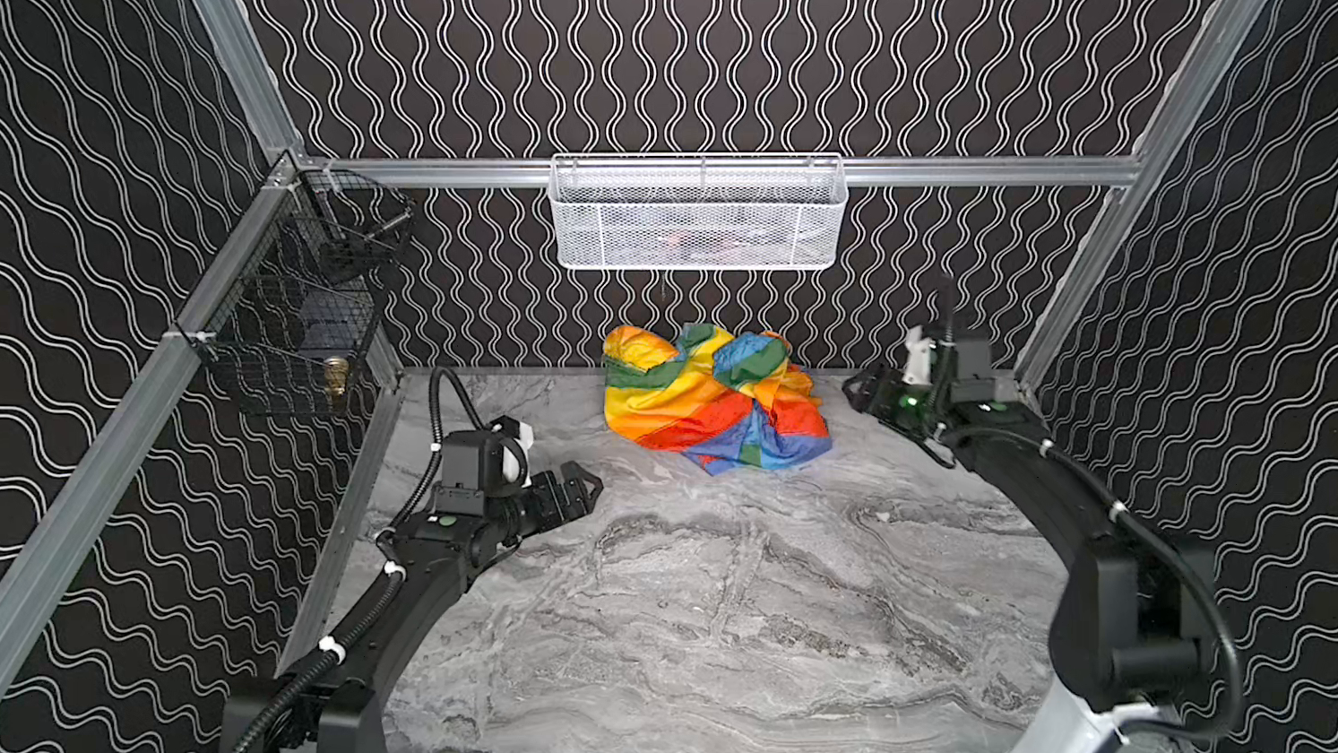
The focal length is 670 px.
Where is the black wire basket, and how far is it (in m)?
(286, 333), 0.945 m
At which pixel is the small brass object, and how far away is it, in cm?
(334, 367), 82.7 cm
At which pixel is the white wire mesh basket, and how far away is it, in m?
(692, 212), 0.616 m
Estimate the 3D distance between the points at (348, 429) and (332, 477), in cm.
9.3
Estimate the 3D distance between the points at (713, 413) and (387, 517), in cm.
53.7
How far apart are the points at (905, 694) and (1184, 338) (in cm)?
89.5
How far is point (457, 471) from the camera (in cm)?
67.0
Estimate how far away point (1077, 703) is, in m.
0.52
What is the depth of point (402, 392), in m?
1.21
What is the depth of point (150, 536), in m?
0.69
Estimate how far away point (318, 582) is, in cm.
101.7
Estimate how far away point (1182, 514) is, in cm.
86.8
